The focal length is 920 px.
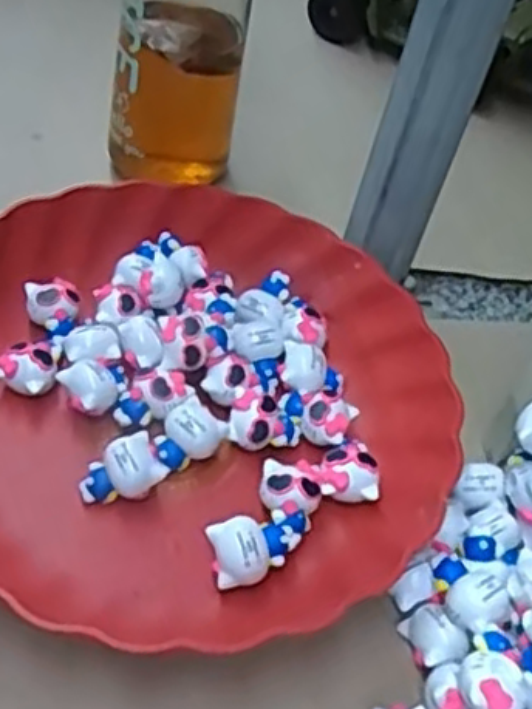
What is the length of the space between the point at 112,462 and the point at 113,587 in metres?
0.050

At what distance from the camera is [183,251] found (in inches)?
18.88

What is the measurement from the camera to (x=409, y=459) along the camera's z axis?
418 mm

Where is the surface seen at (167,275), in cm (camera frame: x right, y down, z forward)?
(-4.9, -4.0, 45.7)

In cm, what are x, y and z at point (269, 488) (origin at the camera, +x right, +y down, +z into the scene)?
(0.1, 5.7, 40.2)

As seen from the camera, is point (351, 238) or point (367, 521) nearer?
point (367, 521)

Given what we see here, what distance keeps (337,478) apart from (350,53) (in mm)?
433

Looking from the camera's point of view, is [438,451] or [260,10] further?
[260,10]

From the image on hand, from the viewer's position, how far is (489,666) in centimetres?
34.0

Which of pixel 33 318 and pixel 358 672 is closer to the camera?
pixel 358 672

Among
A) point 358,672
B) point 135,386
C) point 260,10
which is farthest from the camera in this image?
point 260,10

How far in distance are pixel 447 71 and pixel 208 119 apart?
0.175m

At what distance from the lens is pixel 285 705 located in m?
0.364

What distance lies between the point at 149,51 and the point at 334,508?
25.8 cm

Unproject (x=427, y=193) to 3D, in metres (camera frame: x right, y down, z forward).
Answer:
(0.080, -0.080, 0.453)

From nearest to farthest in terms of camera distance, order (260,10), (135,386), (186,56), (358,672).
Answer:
(358,672)
(135,386)
(186,56)
(260,10)

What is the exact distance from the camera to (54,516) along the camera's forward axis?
39.6 centimetres

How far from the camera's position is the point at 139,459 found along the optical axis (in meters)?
0.394

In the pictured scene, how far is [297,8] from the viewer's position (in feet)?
2.344

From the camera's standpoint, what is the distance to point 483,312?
0.536m

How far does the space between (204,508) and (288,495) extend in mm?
38

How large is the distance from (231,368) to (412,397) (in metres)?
0.086

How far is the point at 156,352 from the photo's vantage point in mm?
437
